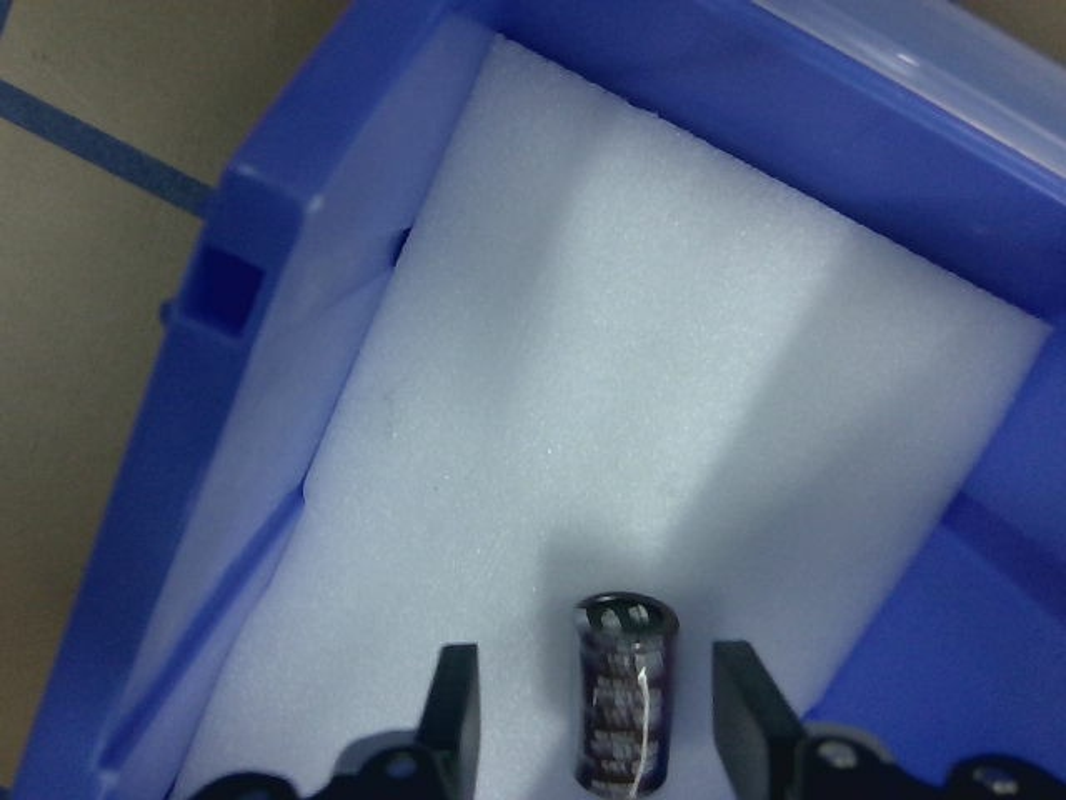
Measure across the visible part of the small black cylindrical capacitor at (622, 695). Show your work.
Physical size: about 2.6 cm
Opposite edges: (582, 695), (672, 696)
Size in pixels = sqrt((672 - 582)^2 + (696 - 695)^2) = 90 px
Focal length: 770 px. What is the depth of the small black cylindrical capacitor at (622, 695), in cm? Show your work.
Distance = focal length * physical size / size in pixels = 770 * 2.6 / 90 = 22.2 cm
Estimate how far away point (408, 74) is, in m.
0.152
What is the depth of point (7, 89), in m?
0.228
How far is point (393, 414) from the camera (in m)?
0.231
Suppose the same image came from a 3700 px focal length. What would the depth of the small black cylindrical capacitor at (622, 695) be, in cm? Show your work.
Distance = focal length * physical size / size in pixels = 3700 * 2.6 / 90 = 106.9 cm
